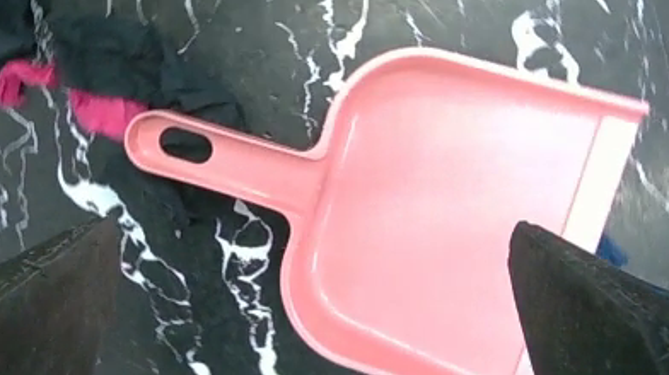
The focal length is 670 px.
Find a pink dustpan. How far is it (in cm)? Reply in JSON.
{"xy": [442, 149], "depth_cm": 30.3}
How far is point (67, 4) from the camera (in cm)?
31.0
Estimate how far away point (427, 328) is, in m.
0.307
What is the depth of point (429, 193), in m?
0.306
